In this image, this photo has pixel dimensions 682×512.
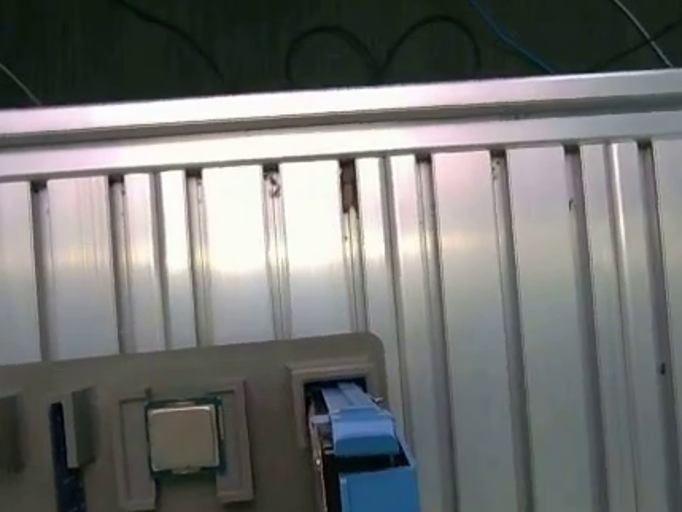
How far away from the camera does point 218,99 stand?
0.34 metres

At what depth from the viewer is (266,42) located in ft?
3.96

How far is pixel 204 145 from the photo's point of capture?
33.2 cm

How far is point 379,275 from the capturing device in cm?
33.1

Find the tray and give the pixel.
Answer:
[180,371]

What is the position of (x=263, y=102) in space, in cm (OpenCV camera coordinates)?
(-4.1, -8.0, 33.6)

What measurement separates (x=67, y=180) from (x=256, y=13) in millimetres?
978

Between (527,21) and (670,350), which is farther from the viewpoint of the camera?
(527,21)

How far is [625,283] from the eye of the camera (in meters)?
0.34

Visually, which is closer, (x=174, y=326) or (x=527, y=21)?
(x=174, y=326)

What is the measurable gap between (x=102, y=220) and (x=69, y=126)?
0.05 m

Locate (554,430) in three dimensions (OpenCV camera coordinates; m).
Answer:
(0.112, 0.091, 0.328)

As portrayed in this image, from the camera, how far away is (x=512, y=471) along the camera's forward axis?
32.3 centimetres

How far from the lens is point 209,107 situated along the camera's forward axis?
0.33 meters

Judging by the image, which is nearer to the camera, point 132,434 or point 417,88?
point 132,434

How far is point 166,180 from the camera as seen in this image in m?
0.33

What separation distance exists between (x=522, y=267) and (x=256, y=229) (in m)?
0.14

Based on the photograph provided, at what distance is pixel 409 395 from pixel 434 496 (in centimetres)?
5.4
